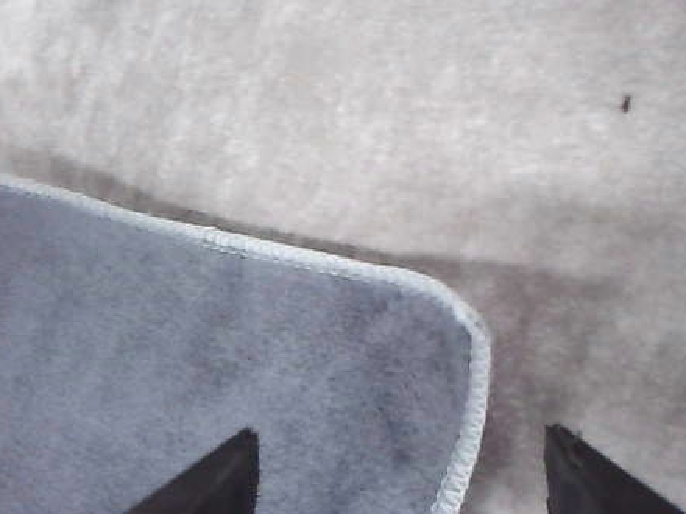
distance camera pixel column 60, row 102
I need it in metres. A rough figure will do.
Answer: Around 0.30 m
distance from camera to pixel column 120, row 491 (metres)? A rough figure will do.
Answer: Around 0.23 m
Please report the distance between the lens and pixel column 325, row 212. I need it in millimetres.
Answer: Around 205 mm
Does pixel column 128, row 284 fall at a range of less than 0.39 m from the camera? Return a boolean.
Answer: True
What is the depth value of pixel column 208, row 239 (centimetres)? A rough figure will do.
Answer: Around 23 cm
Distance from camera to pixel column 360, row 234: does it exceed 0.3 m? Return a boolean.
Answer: False
